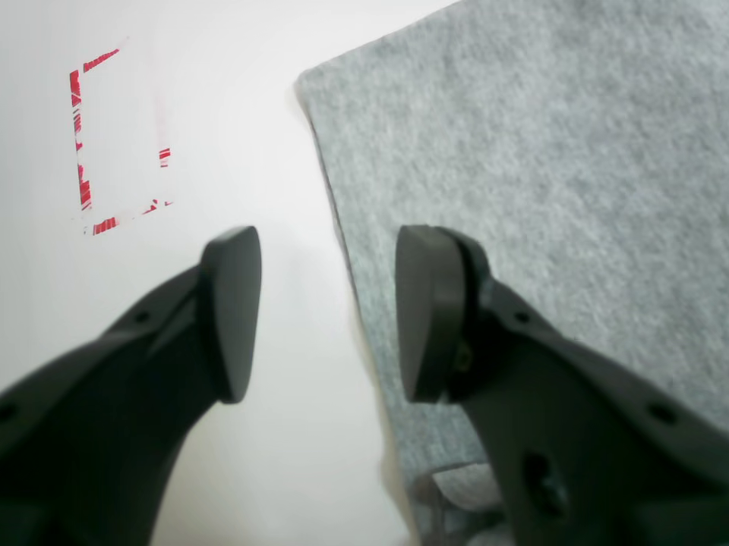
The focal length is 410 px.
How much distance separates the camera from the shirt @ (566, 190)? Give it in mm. 199 mm
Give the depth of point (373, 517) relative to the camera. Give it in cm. 18.6 cm
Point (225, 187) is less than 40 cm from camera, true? yes
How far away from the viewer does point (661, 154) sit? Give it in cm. 18.9 cm
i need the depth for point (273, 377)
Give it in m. 0.217 m
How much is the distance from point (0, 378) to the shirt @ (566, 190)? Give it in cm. 37.6 cm
